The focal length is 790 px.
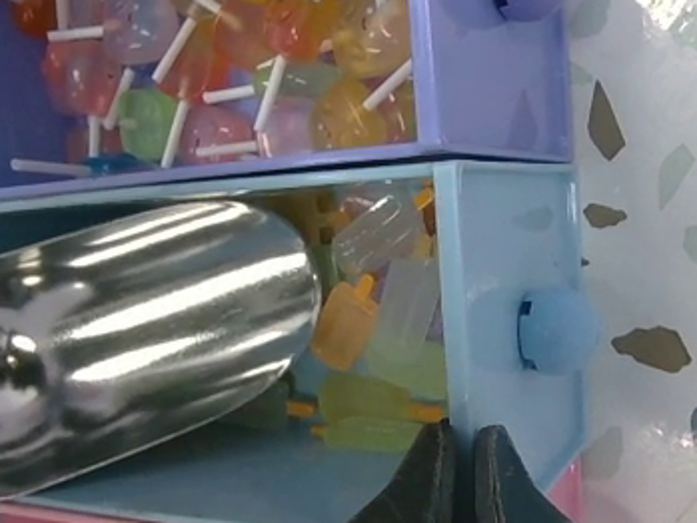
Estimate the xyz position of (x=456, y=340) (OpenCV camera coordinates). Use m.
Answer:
(0.019, 0.014, 0.137)

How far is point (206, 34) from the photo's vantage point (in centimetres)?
23.3

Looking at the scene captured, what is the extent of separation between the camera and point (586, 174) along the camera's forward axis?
0.193 meters

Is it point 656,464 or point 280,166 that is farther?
point 656,464

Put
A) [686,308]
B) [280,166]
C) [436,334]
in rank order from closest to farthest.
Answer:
[280,166] → [686,308] → [436,334]

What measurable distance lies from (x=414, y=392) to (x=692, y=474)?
3.01 inches

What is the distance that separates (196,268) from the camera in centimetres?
19.7

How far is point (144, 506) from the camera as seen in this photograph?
191 millimetres

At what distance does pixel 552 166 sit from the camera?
0.577 ft

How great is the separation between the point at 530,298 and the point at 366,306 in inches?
2.60

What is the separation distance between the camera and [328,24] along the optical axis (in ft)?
0.692

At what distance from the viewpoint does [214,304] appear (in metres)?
0.197

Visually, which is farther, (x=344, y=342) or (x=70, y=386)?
(x=344, y=342)

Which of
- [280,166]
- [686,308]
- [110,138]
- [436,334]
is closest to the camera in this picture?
[280,166]

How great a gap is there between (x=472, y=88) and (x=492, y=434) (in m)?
0.064

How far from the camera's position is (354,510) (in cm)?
17.4

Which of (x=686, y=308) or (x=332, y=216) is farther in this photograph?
(x=332, y=216)

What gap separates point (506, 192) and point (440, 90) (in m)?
0.026

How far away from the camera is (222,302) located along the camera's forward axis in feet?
0.646

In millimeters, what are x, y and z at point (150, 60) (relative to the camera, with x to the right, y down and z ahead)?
(-55, -57, 244)

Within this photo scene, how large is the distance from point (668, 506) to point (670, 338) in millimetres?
45

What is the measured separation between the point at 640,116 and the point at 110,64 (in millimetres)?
156

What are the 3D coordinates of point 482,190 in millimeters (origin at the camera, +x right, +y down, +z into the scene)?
(25, -13, 145)
